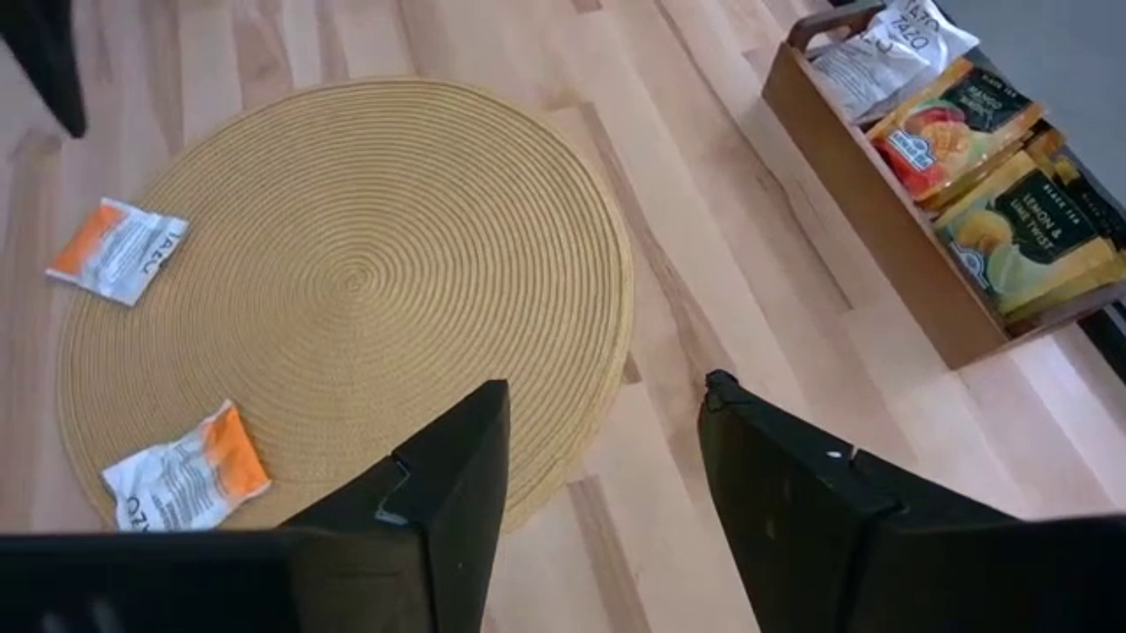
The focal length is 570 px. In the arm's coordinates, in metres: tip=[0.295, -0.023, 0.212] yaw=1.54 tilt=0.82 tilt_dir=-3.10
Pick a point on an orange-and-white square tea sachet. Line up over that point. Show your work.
Orange-and-white square tea sachet: at (185, 480)
Going straight down, the gripper lands at: (609, 530)
Offset right in the picture ≈ -0.234 m
Offset up in the picture ≈ 0.022 m
Picture right, in the arm's axes = (cos(yaw), sin(yaw)) = (cos(1.54), sin(1.54)) = (0.031, 1.000)
Picture up, in the arm's axes = (-sin(yaw), cos(yaw)) = (-1.000, 0.031)
Move = offset right · picture right + offset up · picture up = -0.234 · (0.031, 1.000) + 0.022 · (-1.000, 0.031) = (-0.029, -0.233) m
Target = tip + move = (0.295, -0.023) + (-0.029, -0.233) = (0.266, -0.256) m
Distance to move = √((-0.029)² + (-0.233)²) = 0.235 m
Already lined up (within 0.02 m)? 0.235 ≥ 0.02, so no
